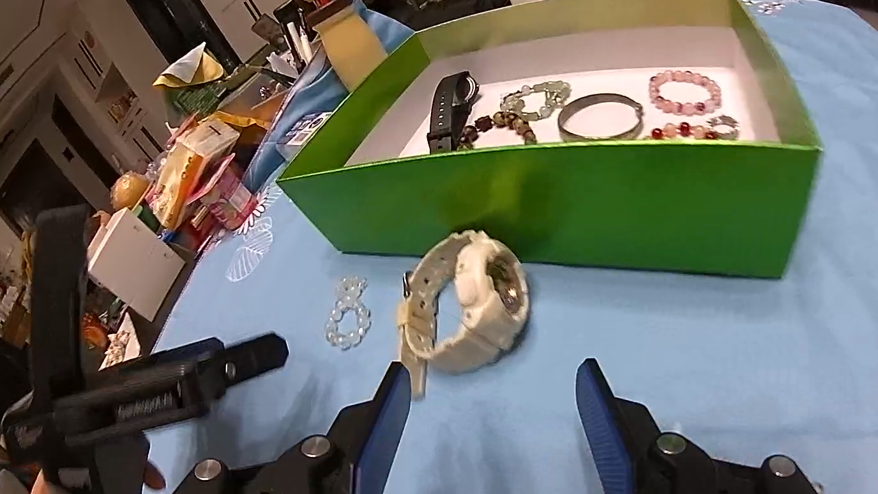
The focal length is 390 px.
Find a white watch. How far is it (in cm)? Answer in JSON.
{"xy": [467, 301], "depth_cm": 15.6}
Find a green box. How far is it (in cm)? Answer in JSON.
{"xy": [566, 199], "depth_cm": 15.3}
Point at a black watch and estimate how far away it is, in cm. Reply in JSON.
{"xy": [451, 107], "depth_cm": 28.6}
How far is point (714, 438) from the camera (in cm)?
12.2
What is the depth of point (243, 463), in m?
0.187
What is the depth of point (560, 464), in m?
0.139
